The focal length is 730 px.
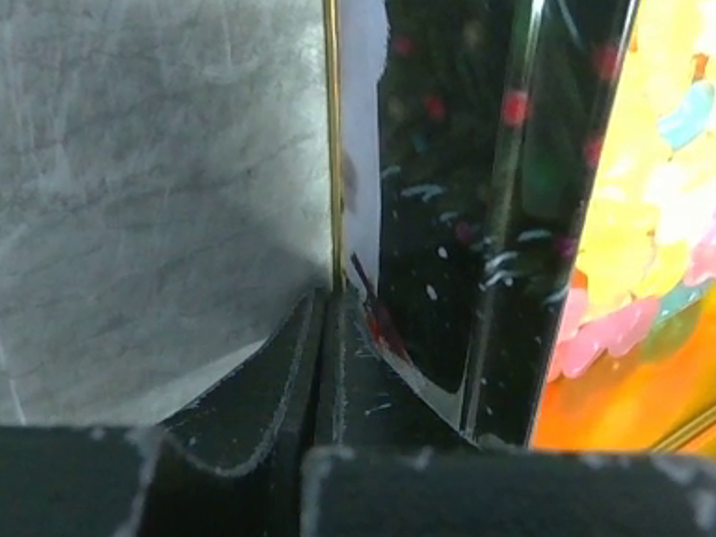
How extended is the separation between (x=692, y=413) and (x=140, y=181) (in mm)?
170

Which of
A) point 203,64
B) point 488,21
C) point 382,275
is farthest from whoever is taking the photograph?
point 382,275

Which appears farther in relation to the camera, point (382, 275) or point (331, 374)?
point (382, 275)

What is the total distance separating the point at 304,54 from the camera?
116mm

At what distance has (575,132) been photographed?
0.084m

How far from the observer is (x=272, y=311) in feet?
0.485

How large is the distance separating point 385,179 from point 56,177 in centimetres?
5.0

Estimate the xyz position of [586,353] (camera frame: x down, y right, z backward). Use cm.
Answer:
(2.3, 6.1, -19.6)

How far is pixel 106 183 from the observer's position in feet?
0.361

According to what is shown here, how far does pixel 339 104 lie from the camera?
0.400 feet

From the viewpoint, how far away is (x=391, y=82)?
0.104 metres

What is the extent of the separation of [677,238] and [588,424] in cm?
5.7

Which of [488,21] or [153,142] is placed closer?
[488,21]

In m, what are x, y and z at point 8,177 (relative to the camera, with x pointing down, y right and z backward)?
(-0.013, -0.049, -0.101)

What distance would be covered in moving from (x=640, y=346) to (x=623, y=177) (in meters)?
0.068

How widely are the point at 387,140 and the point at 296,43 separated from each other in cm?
2.2

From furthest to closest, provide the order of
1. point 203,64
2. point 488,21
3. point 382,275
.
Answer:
point 382,275 > point 203,64 > point 488,21

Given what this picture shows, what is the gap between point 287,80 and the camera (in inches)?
4.61

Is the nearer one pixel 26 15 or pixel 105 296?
pixel 26 15

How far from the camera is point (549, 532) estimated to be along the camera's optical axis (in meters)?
0.032

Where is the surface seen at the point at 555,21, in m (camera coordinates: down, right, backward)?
(-0.027, 0.021, -0.077)

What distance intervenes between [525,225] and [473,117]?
0.051 feet

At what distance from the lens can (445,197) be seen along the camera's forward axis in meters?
0.104
